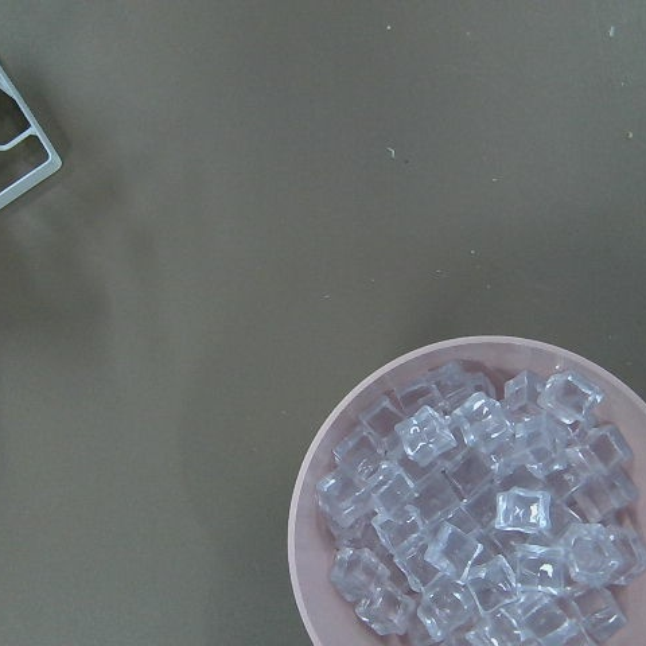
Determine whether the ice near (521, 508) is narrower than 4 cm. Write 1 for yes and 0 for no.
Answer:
1
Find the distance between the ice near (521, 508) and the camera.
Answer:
About 33.4 cm.
